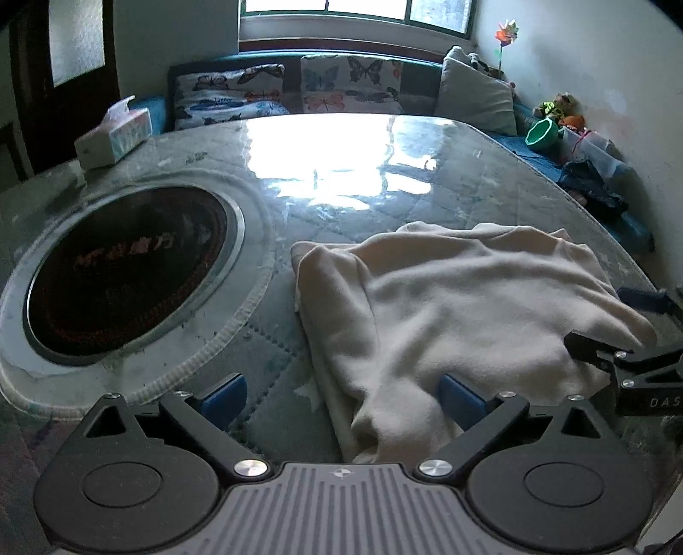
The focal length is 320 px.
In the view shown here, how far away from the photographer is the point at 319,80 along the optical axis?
1.46 m

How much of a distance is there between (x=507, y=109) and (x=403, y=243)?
223.0 cm

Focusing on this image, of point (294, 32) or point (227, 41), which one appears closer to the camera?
point (227, 41)

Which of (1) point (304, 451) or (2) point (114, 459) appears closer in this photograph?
(2) point (114, 459)

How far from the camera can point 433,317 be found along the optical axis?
0.18 metres

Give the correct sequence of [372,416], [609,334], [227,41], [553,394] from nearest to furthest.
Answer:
1. [372,416]
2. [553,394]
3. [609,334]
4. [227,41]

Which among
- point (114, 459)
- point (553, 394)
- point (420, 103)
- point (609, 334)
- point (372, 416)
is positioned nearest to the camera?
point (114, 459)

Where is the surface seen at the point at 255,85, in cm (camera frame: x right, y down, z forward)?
(-48.0, -116.1, 137.8)

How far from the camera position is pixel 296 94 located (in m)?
1.51

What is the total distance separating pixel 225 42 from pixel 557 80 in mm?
2230

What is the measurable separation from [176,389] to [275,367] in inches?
2.38

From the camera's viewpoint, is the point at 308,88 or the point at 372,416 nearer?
the point at 372,416

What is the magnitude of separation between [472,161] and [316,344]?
1.312ft

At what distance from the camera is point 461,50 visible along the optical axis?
5.292ft

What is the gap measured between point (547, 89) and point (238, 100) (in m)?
2.12

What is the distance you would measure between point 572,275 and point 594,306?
0.112ft

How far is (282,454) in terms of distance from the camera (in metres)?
0.14

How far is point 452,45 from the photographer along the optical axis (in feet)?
6.76

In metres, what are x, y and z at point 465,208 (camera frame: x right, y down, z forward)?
(0.130, -0.098, 0.313)

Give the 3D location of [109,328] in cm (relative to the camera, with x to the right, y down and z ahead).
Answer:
(-16.8, 2.0, 18.1)

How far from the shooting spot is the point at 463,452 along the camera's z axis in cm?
6.5

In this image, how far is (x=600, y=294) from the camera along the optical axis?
0.674 feet

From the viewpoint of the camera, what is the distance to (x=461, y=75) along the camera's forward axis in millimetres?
1600
